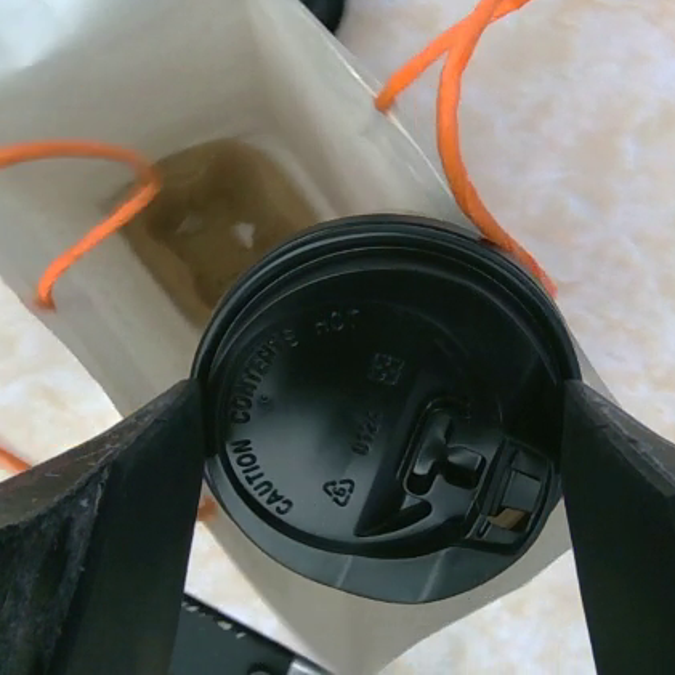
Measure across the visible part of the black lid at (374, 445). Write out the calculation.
Physical size ≈ 8.0 cm
Opposite edges: (351, 592), (410, 218)
Size in pixels = sqrt((410 - 351)^2 + (592 - 218)^2) = 379 px
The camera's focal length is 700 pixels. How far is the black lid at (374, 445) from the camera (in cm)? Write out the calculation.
Depth = focal length * physical size / size in pixels = 700 * 8.0 / 379 = 14.8 cm
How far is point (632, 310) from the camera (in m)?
0.493
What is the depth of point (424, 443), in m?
0.143
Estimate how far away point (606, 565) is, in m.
0.112
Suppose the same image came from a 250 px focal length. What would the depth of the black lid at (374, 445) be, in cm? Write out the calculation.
Depth = focal length * physical size / size in pixels = 250 * 8.0 / 379 = 5.3 cm
